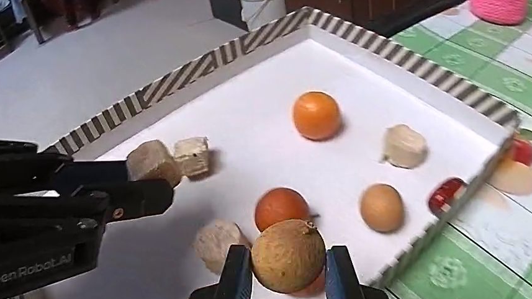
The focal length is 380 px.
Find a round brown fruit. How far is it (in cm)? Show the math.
Position in the image: (287, 253)
Opposite edges: (288, 219), (288, 293)
Size in pixels = 293 - 219 = 74 px
Real size: about 2.3 cm
Depth = focal length * real size / size in pixels = 380 * 2.3 / 74 = 11.8 cm
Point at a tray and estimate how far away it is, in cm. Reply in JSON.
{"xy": [231, 97], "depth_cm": 31.9}
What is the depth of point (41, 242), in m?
0.106
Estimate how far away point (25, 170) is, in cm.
16.0
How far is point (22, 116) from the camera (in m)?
1.990
